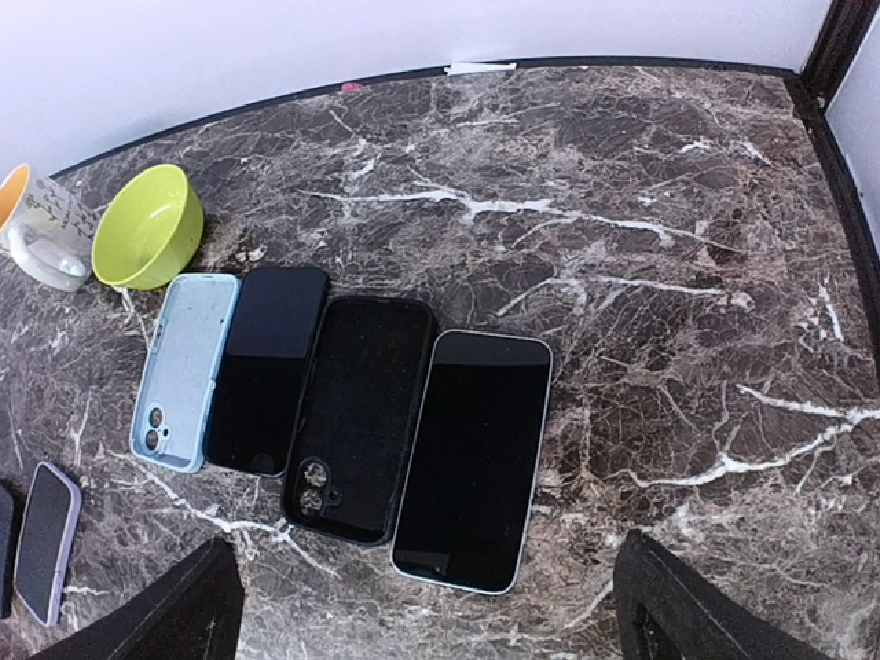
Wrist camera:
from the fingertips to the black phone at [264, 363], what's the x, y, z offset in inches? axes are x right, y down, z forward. -4.3, -1.2, 8.4
